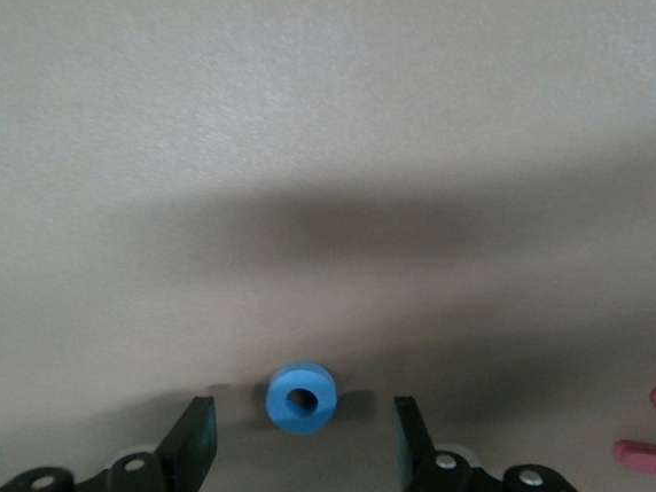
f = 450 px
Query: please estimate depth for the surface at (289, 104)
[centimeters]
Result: 14.7 centimeters.
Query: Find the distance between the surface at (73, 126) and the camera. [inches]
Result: 5.7 inches.
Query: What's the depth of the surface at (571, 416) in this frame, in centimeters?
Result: 16.9 centimeters.
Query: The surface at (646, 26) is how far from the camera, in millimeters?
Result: 146 millimeters.
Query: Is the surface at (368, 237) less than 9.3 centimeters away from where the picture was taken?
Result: No.
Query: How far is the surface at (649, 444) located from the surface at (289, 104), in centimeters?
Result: 18.9 centimeters.
